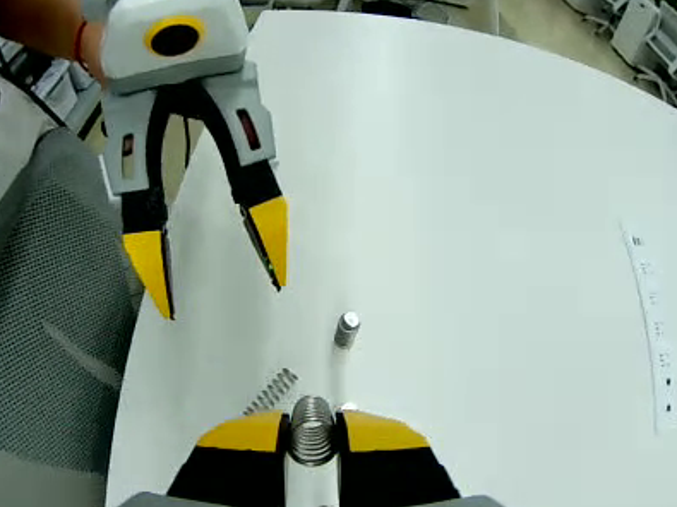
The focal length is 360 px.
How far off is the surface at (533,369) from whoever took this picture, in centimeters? Approx. 30.0 cm.
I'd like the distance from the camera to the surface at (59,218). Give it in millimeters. Approx. 253 mm.
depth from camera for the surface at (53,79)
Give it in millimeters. Approx. 1067 mm.
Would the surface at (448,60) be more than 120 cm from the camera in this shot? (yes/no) No.
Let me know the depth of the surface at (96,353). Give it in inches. Approx. 11.4 in.
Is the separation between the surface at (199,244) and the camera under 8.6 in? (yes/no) No.
